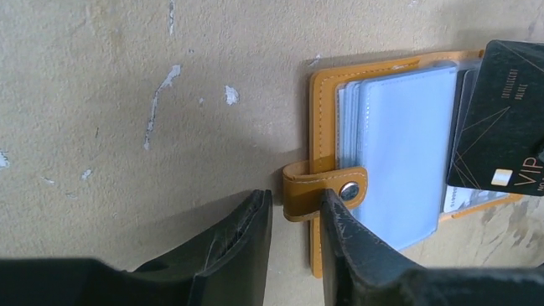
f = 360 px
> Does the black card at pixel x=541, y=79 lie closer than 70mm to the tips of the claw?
No
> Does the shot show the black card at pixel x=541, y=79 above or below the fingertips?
Above
